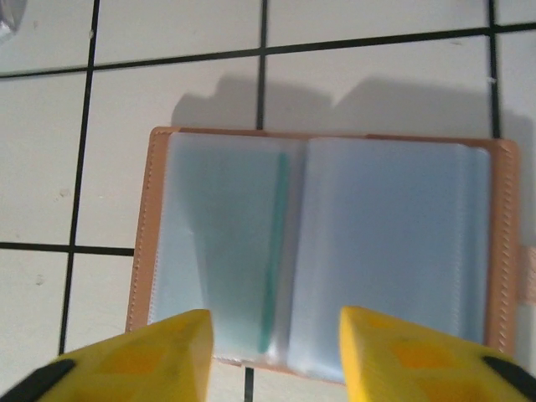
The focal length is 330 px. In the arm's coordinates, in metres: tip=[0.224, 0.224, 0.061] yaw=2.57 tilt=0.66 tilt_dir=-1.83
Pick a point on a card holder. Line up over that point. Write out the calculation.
Card holder: pixel (394, 243)
Where the gripper would land: (299, 305)
Offset right in the picture ≈ 0.038 m
Offset up in the picture ≈ 0.024 m
Picture right, in the arm's axes = (cos(yaw), sin(yaw)) = (cos(2.57), sin(2.57)) = (-0.841, 0.541)
Picture up, in the arm's axes = (-sin(yaw), cos(yaw)) = (-0.541, -0.841)
Move = offset right * picture right + offset up * picture up = 0.038 * (-0.841, 0.541) + 0.024 * (-0.541, -0.841) = (-0.045, 0.000) m
New position = tip + move = (0.224, 0.224) + (-0.045, 0.000) = (0.179, 0.224) m
Distance to move = sqrt((-0.045)^2 + 0.000^2) = 0.045 m
Lined up already (within 0.02 m)? 0.045 >= 0.02, so no
